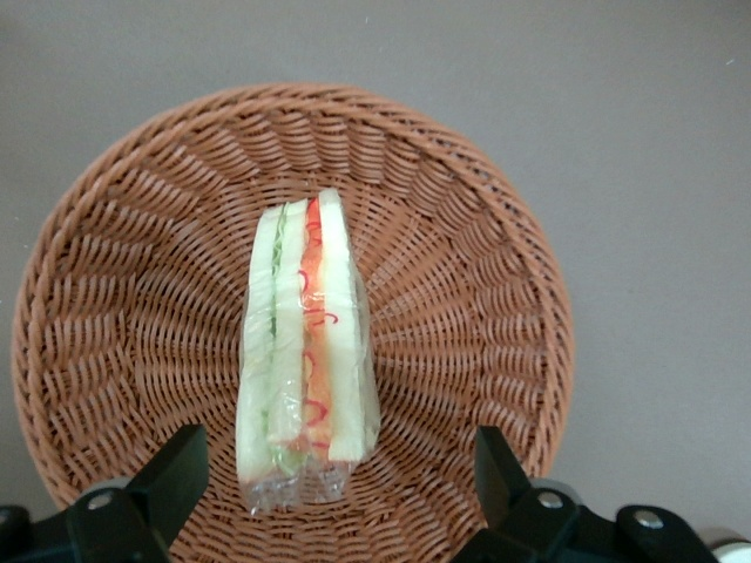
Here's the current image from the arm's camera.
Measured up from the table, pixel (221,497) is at 1.7 centimetres.
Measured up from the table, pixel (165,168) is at 4.4 centimetres.
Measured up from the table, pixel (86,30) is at 0.0 centimetres.
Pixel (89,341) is 3.0 centimetres above the table.
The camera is 29.2 centimetres above the table.
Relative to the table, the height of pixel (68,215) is 5.5 centimetres.
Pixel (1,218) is 0.0 centimetres above the table.
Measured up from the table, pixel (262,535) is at 2.4 centimetres.
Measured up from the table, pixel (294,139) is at 3.7 centimetres.
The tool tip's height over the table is 13.3 centimetres.
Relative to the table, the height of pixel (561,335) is 5.9 centimetres.
